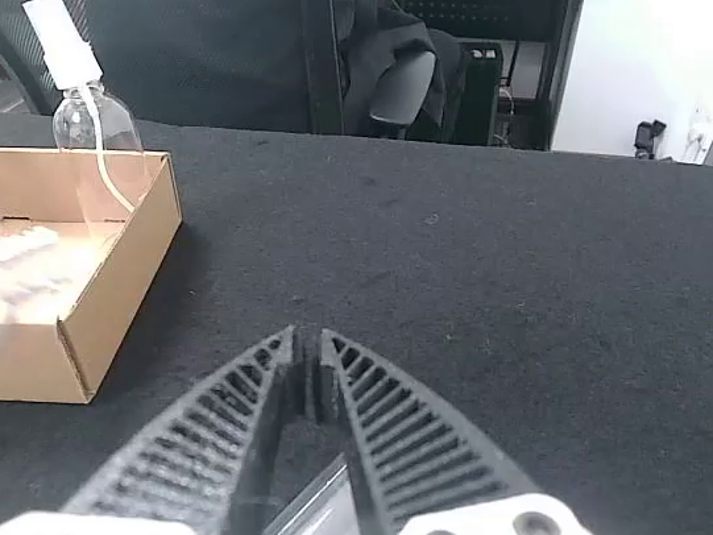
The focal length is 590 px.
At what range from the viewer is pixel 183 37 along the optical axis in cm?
59.8

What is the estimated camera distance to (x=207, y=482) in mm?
88

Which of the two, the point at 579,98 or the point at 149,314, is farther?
the point at 579,98

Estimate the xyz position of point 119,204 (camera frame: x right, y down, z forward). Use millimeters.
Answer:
(-134, -36, 339)

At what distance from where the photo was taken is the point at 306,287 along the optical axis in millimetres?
321

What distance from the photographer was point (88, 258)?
34.7 cm

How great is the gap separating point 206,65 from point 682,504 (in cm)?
56.3

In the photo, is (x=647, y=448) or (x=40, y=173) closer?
(x=647, y=448)

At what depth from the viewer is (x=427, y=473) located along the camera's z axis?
9.1cm

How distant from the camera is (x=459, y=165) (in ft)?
1.334

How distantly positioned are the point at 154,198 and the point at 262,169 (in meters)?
0.095

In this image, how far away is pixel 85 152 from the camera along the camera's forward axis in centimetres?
31.1

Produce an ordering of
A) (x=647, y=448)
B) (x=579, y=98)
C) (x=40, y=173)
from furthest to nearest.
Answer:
1. (x=579, y=98)
2. (x=40, y=173)
3. (x=647, y=448)

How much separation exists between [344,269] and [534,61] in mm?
1359

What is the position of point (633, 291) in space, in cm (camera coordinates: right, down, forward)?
(14.5, 1.3, 31.0)

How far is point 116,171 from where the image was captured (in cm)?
32.8

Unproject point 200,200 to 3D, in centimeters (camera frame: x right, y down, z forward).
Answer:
(-10.1, -4.3, 38.6)

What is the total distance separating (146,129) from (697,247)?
1.264ft

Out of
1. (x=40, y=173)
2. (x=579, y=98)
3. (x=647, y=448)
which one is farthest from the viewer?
(x=579, y=98)

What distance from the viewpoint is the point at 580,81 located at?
142.0 centimetres

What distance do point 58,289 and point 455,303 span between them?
21.4 centimetres

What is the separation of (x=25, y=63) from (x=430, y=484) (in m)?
0.734

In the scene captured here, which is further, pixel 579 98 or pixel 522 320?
pixel 579 98
